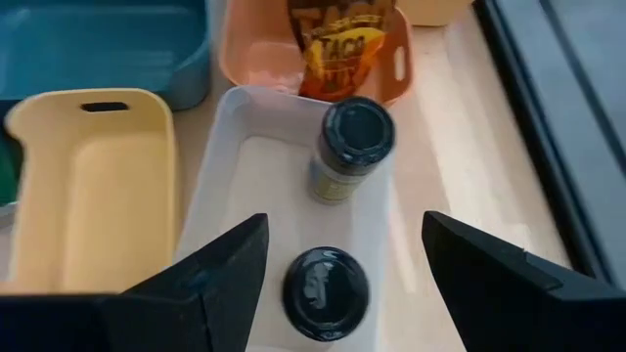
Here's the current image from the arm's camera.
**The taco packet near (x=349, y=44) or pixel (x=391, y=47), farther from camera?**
pixel (x=391, y=47)

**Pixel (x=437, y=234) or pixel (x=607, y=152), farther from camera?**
pixel (x=607, y=152)

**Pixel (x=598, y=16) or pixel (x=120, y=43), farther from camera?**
pixel (x=598, y=16)

